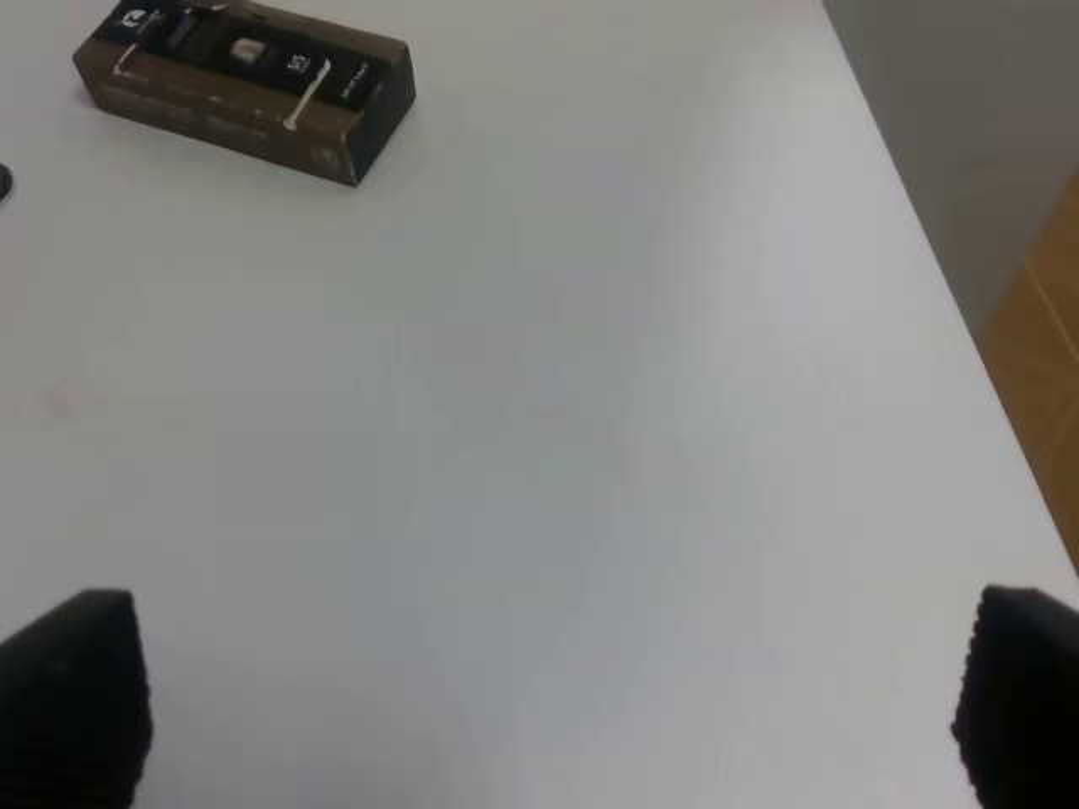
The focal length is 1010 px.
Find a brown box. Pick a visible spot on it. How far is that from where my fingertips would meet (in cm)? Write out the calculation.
Where the fingertips would meet: pixel (575, 671), depth ≈ 12.0 cm
Brown box: pixel (245, 90), depth ≈ 47.8 cm
Forward = object depth - fingertip depth = 47.8 - 12.0 = 35.8 cm
Right of the fingertips ≈ -14.0 cm
Down from the fingertips ≈ -18.1 cm
Straight-line distance = sqrt(forward^2 + right^2 + down^2) = sqrt(35.8^2 + (-14.0)^2 + (-18.1)^2) = 42.5 cm
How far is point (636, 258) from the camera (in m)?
0.455
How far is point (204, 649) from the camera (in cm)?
35.3
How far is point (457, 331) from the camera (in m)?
0.433
